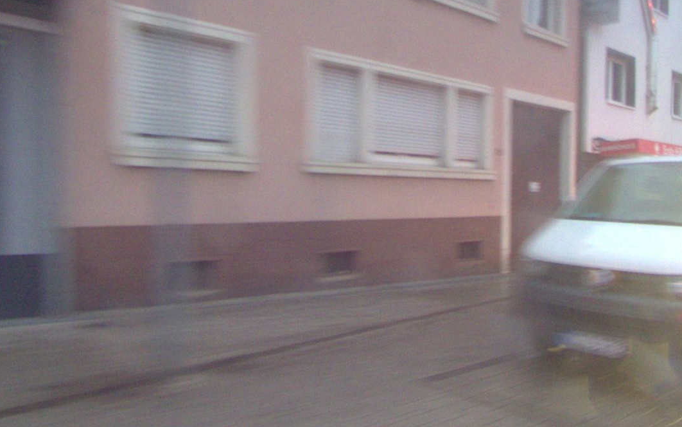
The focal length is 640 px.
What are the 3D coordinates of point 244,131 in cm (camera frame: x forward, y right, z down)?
(853, -129, -106)

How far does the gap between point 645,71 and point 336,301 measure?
12.7 metres

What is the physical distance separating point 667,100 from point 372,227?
12370mm

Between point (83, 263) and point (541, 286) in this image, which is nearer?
point (541, 286)

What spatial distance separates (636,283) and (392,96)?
6.59 metres

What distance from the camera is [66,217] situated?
6876 millimetres

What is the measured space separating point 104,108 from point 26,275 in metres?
1.95

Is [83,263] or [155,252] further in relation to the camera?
[155,252]

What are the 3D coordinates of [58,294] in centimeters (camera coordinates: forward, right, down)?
(675, -300, 82)

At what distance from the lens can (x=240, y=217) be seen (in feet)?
27.9

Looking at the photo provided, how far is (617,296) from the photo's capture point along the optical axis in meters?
4.80

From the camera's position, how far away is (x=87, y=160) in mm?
7055

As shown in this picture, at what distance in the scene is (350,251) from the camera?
33.0ft

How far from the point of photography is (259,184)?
868 centimetres

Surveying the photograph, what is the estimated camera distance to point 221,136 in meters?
8.46

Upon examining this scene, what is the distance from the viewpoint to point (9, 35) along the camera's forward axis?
6.45 meters

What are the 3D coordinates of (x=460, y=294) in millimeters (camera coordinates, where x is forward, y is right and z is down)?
(9598, 1790, 1168)

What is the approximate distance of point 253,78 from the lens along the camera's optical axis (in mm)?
8547

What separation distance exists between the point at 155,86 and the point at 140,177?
3.72ft

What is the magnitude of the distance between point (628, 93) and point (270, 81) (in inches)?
471

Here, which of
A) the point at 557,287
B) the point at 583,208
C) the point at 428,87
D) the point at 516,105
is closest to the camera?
the point at 557,287

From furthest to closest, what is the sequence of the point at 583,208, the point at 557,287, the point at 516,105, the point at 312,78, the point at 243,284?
the point at 516,105
the point at 312,78
the point at 243,284
the point at 583,208
the point at 557,287

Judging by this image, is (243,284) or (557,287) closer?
(557,287)
